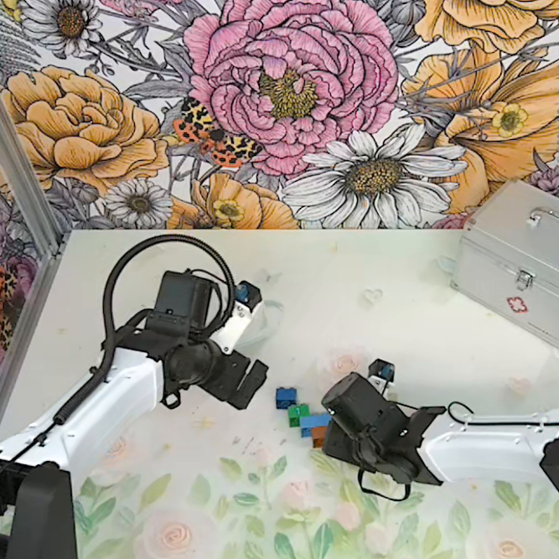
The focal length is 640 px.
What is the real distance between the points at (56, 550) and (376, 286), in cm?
78.6
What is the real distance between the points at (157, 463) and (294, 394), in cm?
22.7
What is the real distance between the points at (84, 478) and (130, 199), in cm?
78.9
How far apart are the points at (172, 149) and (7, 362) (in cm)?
47.1
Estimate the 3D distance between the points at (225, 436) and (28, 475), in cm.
49.9
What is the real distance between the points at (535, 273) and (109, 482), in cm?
72.0
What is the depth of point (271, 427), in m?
0.977
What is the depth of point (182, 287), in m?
0.717
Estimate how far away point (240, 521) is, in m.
0.887
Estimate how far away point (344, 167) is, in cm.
115.5
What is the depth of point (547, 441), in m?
0.543
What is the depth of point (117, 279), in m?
0.725
